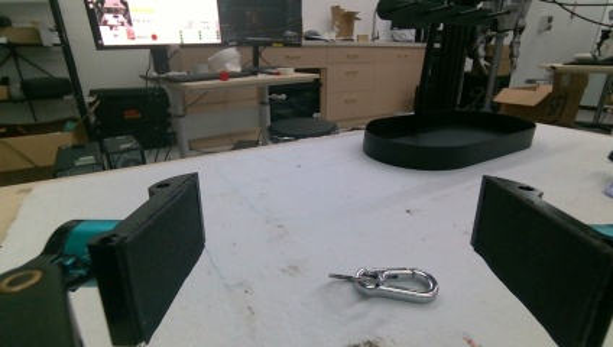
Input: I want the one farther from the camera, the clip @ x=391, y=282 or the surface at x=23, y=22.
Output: the surface at x=23, y=22
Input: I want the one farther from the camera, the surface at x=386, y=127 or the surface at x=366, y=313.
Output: the surface at x=386, y=127
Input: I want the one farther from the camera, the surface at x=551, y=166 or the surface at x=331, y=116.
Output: the surface at x=331, y=116
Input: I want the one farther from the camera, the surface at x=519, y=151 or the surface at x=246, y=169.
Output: the surface at x=519, y=151
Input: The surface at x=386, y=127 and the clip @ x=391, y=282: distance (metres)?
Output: 0.341 m
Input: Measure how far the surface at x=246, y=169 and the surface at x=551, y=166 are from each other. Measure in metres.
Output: 0.376 m
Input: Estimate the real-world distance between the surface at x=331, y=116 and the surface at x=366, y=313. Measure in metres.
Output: 2.874 m
